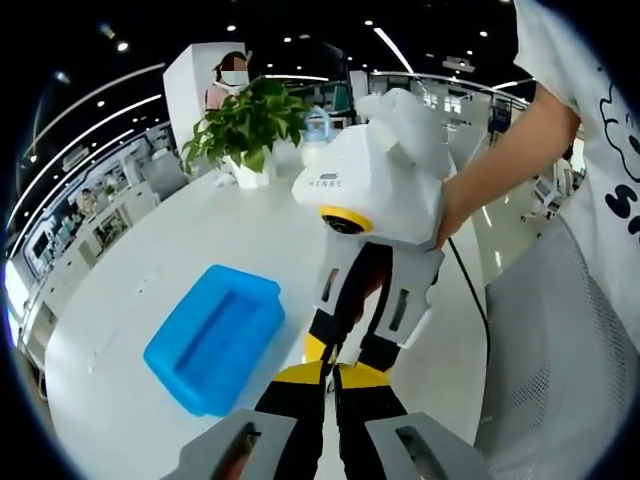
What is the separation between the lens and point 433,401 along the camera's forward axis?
0.158 meters

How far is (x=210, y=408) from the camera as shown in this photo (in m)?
0.137

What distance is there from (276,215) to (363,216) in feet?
1.283

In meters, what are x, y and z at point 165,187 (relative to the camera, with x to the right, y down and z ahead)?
(-1.762, -0.769, 1.623)

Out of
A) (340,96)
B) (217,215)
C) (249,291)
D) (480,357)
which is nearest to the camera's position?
(480,357)

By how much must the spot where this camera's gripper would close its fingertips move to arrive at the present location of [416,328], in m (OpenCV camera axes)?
(0.049, -0.016, 0.005)

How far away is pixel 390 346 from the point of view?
125 millimetres

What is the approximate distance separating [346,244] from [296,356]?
0.463 feet

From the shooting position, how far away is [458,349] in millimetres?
194

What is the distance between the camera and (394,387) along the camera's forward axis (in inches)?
6.99

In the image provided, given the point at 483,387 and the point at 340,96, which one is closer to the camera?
the point at 483,387

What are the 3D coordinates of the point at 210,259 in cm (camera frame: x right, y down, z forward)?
(-23.4, -0.1, 36.0)

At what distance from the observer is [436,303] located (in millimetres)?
245

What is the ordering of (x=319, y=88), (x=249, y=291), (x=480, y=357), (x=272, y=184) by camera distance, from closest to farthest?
1. (x=480, y=357)
2. (x=249, y=291)
3. (x=272, y=184)
4. (x=319, y=88)

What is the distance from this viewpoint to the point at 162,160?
5.304ft

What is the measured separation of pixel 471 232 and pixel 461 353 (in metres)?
0.253

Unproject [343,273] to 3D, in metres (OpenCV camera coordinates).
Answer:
(0.008, 0.010, 0.151)

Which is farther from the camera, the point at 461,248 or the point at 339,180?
the point at 461,248

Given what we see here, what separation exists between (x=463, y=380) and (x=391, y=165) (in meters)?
0.220

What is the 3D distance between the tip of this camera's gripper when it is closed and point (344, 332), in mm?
35

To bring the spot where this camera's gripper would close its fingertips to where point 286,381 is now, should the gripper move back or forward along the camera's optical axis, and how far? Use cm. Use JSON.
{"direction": "back", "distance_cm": 3.6}

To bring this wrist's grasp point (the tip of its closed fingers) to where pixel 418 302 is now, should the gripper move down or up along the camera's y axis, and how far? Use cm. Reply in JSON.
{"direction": "up", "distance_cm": 3.3}

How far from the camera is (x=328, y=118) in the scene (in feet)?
1.790

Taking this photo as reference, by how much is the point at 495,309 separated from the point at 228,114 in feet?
2.293

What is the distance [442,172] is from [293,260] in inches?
10.80

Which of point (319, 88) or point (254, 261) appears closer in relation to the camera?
point (254, 261)

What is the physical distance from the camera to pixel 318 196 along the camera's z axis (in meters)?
0.092
